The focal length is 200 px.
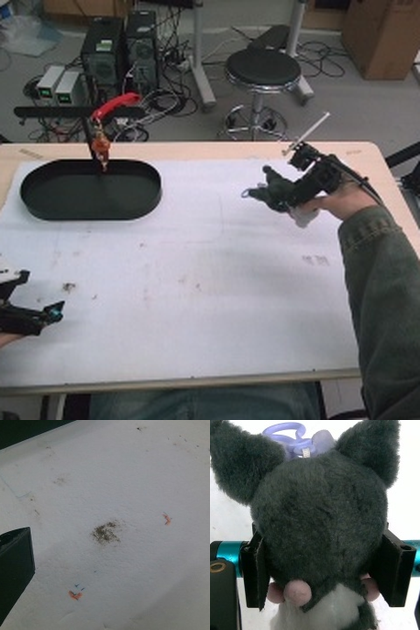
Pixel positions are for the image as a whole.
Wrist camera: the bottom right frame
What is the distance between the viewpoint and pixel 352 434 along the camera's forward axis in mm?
70

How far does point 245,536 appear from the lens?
21.6 centimetres

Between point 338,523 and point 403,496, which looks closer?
point 338,523

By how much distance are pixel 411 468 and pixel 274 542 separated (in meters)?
0.220

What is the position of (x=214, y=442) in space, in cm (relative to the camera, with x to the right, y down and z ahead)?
(-3.3, -2.7, 6.2)

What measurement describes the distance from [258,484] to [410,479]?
210 millimetres

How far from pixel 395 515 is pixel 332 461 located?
0.182m

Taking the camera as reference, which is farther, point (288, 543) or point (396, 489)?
point (396, 489)

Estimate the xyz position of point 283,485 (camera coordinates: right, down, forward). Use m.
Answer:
(-0.010, -0.012, 0.061)

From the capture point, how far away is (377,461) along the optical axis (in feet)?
0.227

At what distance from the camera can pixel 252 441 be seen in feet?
0.215

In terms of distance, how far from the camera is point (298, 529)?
6.1 cm

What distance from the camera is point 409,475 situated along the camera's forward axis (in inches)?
9.18

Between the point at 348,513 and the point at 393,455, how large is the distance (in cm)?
2.7

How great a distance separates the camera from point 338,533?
61 mm

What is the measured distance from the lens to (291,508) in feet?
0.198
